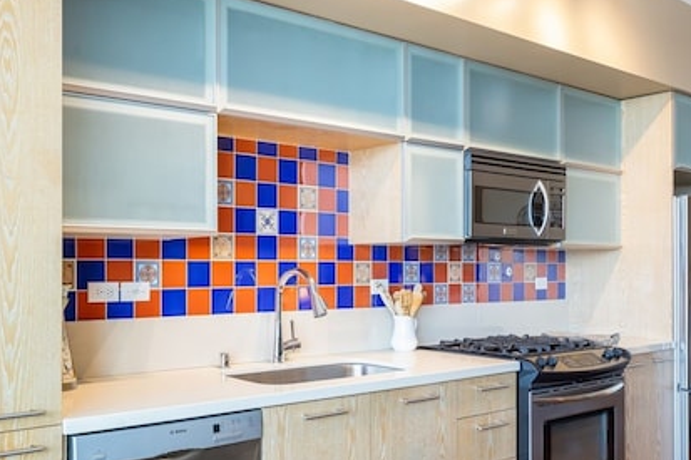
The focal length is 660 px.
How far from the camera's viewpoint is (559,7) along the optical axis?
3.18 meters

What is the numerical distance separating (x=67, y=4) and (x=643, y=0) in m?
2.95

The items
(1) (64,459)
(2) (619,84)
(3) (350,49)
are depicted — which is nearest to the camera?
(1) (64,459)

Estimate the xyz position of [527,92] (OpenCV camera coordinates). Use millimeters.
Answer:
(910, -688, 3520)

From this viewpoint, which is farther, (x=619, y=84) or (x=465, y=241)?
(x=619, y=84)

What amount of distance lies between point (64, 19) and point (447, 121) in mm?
1723

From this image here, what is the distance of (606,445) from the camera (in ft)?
10.7

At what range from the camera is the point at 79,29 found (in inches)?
78.7

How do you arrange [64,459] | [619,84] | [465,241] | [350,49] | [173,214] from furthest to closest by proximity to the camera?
1. [619,84]
2. [465,241]
3. [350,49]
4. [173,214]
5. [64,459]

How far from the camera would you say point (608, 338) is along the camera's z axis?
3.82 m

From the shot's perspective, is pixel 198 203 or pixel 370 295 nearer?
pixel 198 203

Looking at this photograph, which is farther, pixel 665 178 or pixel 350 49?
pixel 665 178

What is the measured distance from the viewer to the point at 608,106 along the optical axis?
4077mm

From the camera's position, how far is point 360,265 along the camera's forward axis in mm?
3219

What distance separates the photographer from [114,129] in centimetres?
206

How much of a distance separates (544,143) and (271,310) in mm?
1730

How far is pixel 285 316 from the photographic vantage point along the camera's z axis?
2884 mm

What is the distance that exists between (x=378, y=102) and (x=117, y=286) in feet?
4.23

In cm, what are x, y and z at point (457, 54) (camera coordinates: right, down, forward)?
(50, -80, 315)

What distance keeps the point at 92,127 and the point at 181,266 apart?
740 mm

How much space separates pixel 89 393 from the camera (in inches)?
78.8

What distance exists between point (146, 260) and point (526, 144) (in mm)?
2012

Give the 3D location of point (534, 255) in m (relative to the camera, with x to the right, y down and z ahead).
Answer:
(1.14, 0.16, 4.19)
